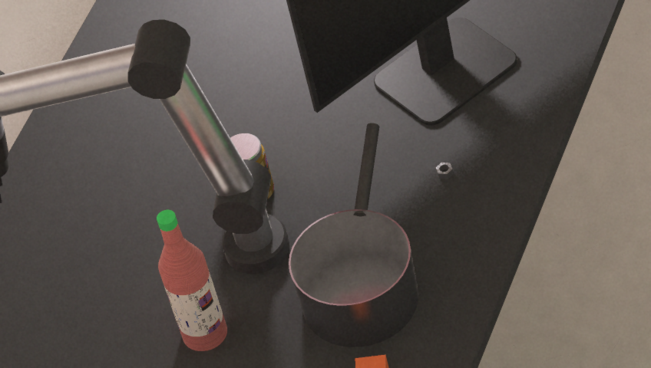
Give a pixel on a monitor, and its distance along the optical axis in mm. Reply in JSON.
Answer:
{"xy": [383, 33], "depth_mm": 4175}

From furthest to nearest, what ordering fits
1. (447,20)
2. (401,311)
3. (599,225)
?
(599,225) → (447,20) → (401,311)

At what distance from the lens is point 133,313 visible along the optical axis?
411.4 cm

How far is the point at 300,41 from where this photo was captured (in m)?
4.042

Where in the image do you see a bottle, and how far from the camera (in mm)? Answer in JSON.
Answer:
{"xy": [190, 288], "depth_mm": 3915}

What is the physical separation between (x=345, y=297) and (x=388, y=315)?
0.422ft

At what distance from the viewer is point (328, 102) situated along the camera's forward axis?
4178mm

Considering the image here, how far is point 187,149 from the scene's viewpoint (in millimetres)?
4341

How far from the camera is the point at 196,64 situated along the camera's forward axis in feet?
14.687

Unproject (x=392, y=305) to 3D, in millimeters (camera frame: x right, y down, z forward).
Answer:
(108, 196, 3940)

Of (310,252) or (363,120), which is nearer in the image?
(310,252)

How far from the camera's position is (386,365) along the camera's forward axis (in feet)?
12.804

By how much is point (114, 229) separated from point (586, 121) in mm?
1577

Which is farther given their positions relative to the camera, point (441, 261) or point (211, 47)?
point (211, 47)

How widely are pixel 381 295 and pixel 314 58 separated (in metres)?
0.442

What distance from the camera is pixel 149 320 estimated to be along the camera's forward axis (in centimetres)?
410.0

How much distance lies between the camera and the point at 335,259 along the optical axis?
4106 mm

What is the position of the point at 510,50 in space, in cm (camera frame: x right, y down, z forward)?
(32.8, -23.8, 435.3)

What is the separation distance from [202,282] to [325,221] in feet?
0.805
